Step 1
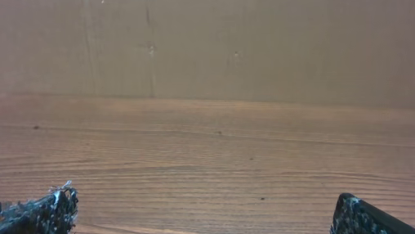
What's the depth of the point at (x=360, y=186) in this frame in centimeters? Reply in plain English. From the look of it, the point at (x=360, y=186) is 36.8 centimeters from the camera.
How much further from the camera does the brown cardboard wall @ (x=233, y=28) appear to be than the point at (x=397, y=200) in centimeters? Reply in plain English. The depth of the brown cardboard wall @ (x=233, y=28) minus the depth of the point at (x=397, y=200) comes out to 22.2 centimeters.
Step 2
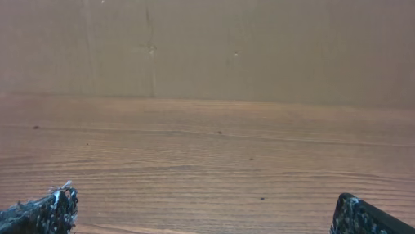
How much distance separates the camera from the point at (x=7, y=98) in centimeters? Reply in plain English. The camera's distance to the point at (x=7, y=98) comes out to 64.6 centimeters.
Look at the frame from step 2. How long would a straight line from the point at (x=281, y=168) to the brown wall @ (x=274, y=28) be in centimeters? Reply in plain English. The Euclidean distance from the point at (x=281, y=168) to the brown wall @ (x=274, y=28) measures 31.3 centimeters.
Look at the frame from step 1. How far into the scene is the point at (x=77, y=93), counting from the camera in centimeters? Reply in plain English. The distance from the camera to the point at (x=77, y=93) is 65.9 centimeters.
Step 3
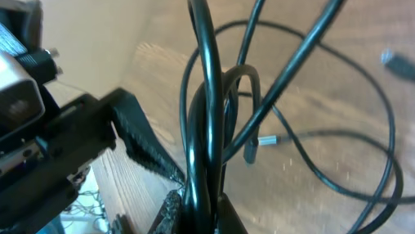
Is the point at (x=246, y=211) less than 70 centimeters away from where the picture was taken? Yes
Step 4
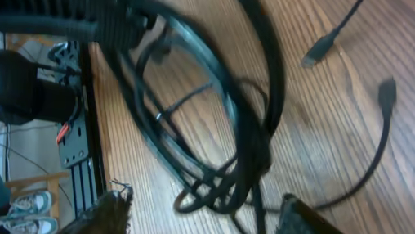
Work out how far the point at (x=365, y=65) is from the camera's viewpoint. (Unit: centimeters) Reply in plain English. From where the picture was taken, the point at (x=365, y=65) is about 25.7 centimeters away.
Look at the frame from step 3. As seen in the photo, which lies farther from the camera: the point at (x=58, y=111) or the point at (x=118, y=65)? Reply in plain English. Between the point at (x=58, y=111) and the point at (x=118, y=65), the one lying at greater depth is the point at (x=118, y=65).
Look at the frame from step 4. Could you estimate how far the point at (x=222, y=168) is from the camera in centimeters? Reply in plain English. The z-distance from the camera to the point at (x=222, y=168) is 31.3 centimeters.
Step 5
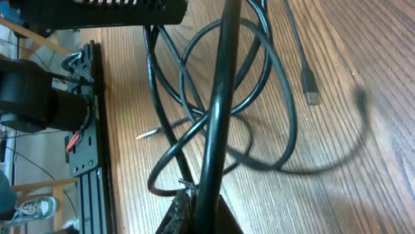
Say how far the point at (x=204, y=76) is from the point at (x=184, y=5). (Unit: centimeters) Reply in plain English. The point at (x=204, y=76) and the point at (x=184, y=5) sit about 19.9 centimeters from each other.
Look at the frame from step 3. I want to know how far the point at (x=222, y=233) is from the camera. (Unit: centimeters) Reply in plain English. From where the picture was taken, the point at (x=222, y=233) is about 6.4 centimeters away.
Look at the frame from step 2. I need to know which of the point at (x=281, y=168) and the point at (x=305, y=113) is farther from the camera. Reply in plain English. Ranking the point at (x=281, y=168) and the point at (x=305, y=113) by depth, the farther comes out as the point at (x=305, y=113).
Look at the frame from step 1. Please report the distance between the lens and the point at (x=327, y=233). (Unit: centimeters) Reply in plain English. Relative to the camera, the point at (x=327, y=233) sits at a depth of 30.1 centimeters.
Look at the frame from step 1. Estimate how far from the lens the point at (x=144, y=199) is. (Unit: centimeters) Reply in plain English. Looking through the camera, the point at (x=144, y=199) is about 34.8 centimeters away.
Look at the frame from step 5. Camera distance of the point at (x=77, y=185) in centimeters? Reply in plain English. The range from the camera to the point at (x=77, y=185) is 43.1 centimeters.
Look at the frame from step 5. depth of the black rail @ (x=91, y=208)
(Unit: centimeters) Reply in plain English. The camera's distance to the black rail @ (x=91, y=208) comes out to 40.3 centimeters.
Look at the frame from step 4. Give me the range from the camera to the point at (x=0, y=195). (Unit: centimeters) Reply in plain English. Along the camera's viewing axis, the point at (x=0, y=195) is 115.2 centimeters out.
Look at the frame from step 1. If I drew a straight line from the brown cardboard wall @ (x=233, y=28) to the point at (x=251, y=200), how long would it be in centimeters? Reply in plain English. Measured in 3D, the distance from the brown cardboard wall @ (x=233, y=28) to the point at (x=251, y=200) is 37.1 centimeters.
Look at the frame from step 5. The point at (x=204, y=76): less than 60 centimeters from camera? Yes
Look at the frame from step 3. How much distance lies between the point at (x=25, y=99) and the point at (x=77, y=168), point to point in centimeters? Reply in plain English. The point at (x=25, y=99) and the point at (x=77, y=168) are 8.5 centimeters apart.
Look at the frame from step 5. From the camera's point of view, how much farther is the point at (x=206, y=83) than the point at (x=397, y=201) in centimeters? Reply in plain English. The distance from the camera to the point at (x=206, y=83) exceeds that to the point at (x=397, y=201) by 13.2 centimeters.
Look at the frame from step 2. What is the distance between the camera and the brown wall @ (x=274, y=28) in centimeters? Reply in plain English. From where the picture was taken, the brown wall @ (x=274, y=28) is about 56.1 centimeters away.
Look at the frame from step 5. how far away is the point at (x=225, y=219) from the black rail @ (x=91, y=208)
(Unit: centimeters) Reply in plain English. distance from the black rail @ (x=91, y=208) to the point at (x=225, y=219) is roughly 39.4 centimeters
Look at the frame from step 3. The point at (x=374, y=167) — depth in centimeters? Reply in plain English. The point at (x=374, y=167) sits 24.1 centimeters from the camera.
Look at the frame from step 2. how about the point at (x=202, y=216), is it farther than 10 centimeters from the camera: Yes
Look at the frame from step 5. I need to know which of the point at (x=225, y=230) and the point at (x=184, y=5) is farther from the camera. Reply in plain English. In terms of distance to the camera, between the point at (x=225, y=230) and the point at (x=184, y=5) the larger belongs to the point at (x=184, y=5).
